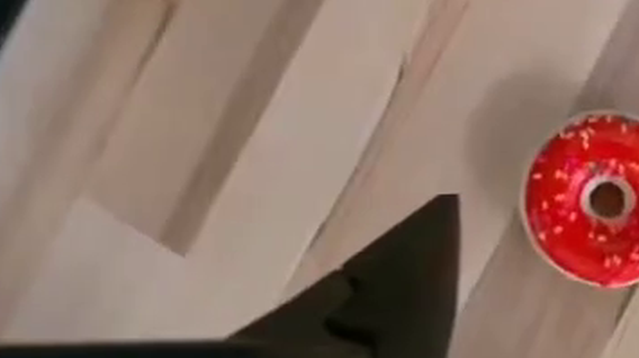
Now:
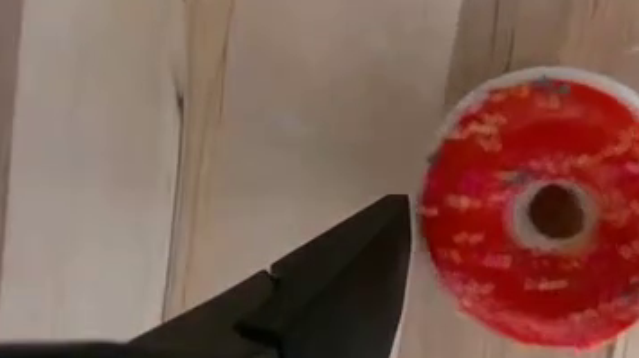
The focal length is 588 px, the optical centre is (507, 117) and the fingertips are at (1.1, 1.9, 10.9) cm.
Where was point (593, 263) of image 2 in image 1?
[623, 232]
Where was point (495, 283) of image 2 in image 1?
[563, 228]
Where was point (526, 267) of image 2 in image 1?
[583, 223]
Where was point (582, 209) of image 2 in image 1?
[624, 201]
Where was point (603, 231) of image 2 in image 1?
[634, 214]
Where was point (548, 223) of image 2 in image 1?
[600, 207]
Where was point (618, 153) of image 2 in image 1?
out of view
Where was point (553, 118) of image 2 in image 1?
[621, 139]
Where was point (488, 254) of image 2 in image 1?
[563, 209]
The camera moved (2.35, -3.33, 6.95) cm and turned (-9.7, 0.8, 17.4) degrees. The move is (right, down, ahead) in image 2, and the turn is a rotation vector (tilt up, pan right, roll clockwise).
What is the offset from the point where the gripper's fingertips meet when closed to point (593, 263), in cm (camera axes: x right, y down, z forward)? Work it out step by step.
In image 1: (623, 232)
Lens distortion: small
Without the rotation = (623, 232) rotated by (9.7, -0.8, -17.4) degrees = (627, 95)
Parallax in y = 95 - 263 = -168 px
Pixels from centre = 95 - 117 = -22 px
Depth = (focal length * move down - pixels from centre * move ahead) / parallax = (588 * (-3.33) - (-22) * 6.95) / (-168) = (-1958.04 - (-152.9)) / (-168) = -1805.14 / (-168) = 10.7 cm
Right of the camera = (x - centre x) * depth / focal length = (593 - 507) * 10.7 / 588 = 1.6 cm
Down from the camera = (y - centre y) * depth / focal length = (263 - 117) * 10.7 / 588 = 2.7 cm
From the fingertips = (right, down, depth) - fingertips = (1.6, 2.7, 10.7) - (1.1, 1.9, 10.9) = (0.5, 0.8, -0.2) cm
Between the fingers? yes
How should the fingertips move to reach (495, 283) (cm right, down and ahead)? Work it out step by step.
In image 1: (563, 228)
Lens distortion: small
Without the rotation = (563, 228) rotated by (9.7, -0.8, -17.4) degrees = (569, 108)
Parallax in y = 108 - 283 = -175 px
Pixels from centre = 108 - 117 = -9 px
Depth = (focal length * move down - pixels from centre * move ahead) / parallax = (588 * (-3.33) - (-9) * 6.95) / (-175) = (-1958.04 - (-62.55)) / (-175) = -1895.49 / (-175) = 10.8 cm
Right of the camera = (x - centre x) * depth / focal length = (495 - 507) * 10.8 / 588 = -0.2 cm
Down from the camera = (y - centre y) * depth / focal length = (283 - 117) * 10.8 / 588 = 3.0 cm
From the fingertips = (right, down, depth) - fingertips = (-0.2, 3.0, 10.8) - (1.1, 1.9, 10.9) = (-1.3, 1.1, -0.1) cm
Between the fingers? maybe
